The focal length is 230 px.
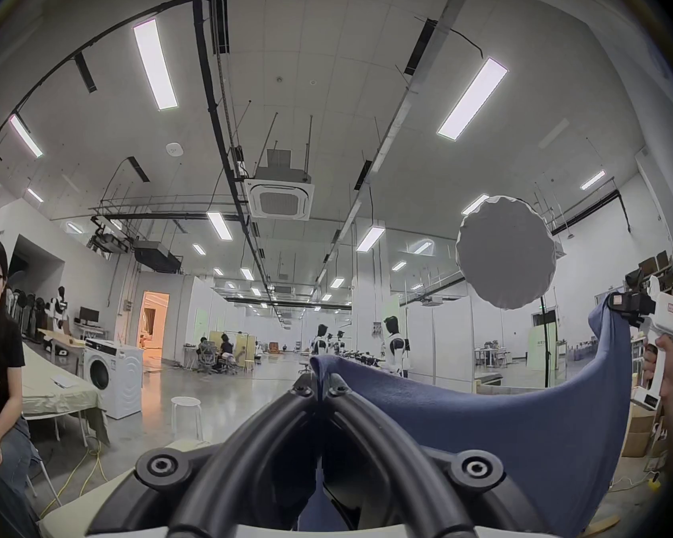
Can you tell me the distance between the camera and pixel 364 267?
734.6cm

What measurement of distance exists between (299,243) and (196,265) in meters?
4.371

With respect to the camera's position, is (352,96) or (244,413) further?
(352,96)

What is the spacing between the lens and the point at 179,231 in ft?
24.620

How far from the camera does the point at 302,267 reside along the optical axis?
9.687 meters

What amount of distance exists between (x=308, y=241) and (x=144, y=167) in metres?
6.127

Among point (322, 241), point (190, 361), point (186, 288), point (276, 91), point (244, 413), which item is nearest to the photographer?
point (244, 413)

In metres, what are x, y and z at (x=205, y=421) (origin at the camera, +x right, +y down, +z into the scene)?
(-1.748, 2.077, 2.253)

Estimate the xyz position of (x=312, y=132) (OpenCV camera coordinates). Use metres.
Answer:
(-0.485, -2.978, 4.342)

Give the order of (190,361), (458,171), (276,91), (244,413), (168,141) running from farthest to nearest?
(190,361)
(458,171)
(168,141)
(276,91)
(244,413)

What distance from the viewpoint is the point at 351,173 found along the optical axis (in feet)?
18.202

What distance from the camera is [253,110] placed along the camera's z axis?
12.035ft

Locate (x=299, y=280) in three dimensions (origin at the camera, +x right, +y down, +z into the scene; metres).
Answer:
(-1.633, 0.489, 9.880)

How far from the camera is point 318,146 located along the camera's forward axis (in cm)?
474.8

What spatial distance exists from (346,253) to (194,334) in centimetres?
614.9

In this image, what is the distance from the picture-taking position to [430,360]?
12.145 feet

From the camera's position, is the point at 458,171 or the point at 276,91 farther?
the point at 458,171

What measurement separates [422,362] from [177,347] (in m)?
7.132

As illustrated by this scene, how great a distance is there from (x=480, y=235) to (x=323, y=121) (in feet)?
13.260

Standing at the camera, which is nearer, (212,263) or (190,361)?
(190,361)

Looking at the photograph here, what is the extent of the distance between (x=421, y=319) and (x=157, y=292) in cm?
810.9

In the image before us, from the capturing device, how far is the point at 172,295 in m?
6.324

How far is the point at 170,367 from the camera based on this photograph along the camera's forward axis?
5.317 metres
